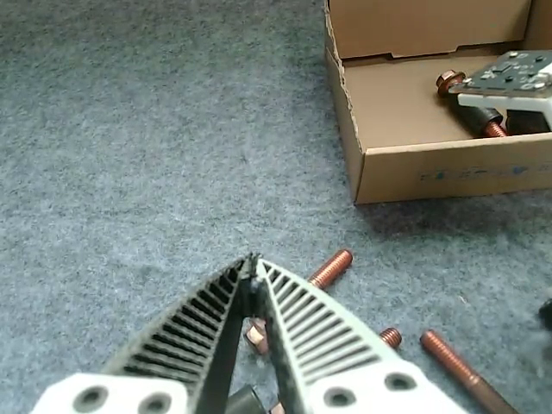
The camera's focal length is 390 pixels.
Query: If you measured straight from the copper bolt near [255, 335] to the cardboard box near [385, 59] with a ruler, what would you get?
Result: Looks like 236 millimetres.
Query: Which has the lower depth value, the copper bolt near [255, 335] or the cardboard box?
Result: The copper bolt sits closer.
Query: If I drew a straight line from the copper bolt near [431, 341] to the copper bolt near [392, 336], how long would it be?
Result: Roughly 19 millimetres in a straight line.
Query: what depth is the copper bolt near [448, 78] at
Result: It's about 271 millimetres away.
